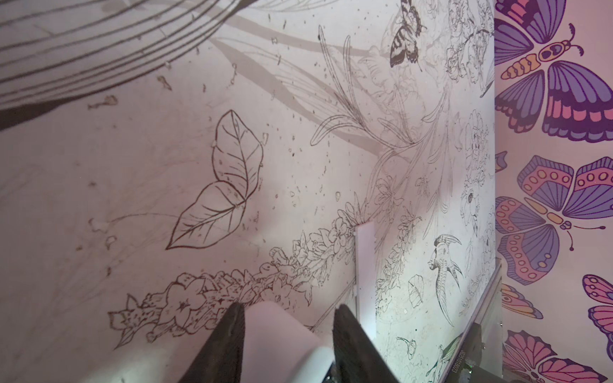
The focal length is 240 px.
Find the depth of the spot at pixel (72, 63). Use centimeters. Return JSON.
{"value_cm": 7.4}

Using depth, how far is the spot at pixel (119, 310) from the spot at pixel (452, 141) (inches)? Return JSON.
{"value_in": 14.9}

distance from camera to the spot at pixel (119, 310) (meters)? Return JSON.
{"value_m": 0.089}

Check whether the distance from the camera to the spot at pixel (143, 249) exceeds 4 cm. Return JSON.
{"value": true}

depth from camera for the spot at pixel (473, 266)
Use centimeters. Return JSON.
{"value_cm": 43.3}

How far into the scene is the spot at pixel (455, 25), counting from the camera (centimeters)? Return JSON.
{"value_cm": 32.0}

